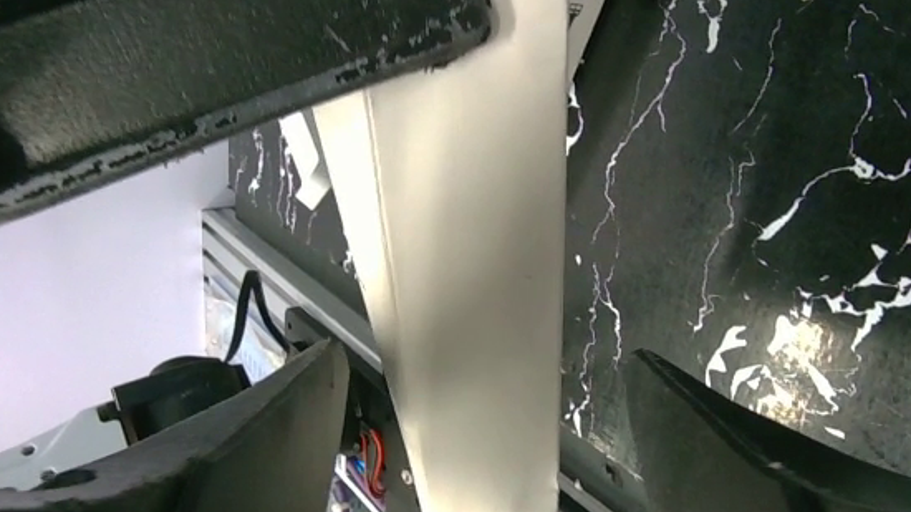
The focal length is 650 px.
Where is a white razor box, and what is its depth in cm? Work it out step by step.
Position in the image: (456, 309)
Endpoints: (343, 221), (563, 221)
Span in the image = 563 - 343 = 220 px
Real span: about 3.8 cm
Depth = focal length * real span / span in the image = 650 * 3.8 / 220 = 11.2 cm
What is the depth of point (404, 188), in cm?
10.6
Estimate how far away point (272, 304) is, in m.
0.541
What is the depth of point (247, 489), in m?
0.089
